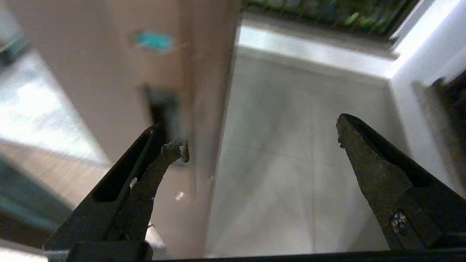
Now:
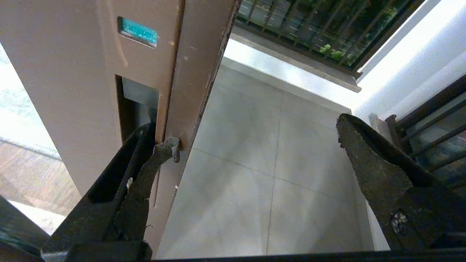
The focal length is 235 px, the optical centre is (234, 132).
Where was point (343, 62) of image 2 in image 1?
[374, 30]
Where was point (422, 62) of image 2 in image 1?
out of view
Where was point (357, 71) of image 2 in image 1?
[392, 37]
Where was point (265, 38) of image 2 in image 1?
[288, 19]
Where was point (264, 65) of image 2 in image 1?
[287, 48]
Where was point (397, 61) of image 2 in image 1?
[438, 19]
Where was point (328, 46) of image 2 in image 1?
[356, 14]
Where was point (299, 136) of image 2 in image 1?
[335, 114]
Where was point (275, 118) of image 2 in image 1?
[308, 99]
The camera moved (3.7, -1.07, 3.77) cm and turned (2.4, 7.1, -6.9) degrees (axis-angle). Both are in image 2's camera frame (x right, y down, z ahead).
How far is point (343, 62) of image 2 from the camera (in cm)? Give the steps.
In image 1: (374, 30)
Lens distortion: small
With the camera's turn undone = (374, 30) rotated by (-2.4, -7.1, 6.9) degrees = (345, 62)
Parallax in x = 345 - 343 = 2 px, too small to triangulate
Depth ~ 166.6 cm
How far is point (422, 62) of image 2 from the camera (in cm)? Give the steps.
In image 1: out of view, so can't triangulate
Depth ~ 124.4 cm
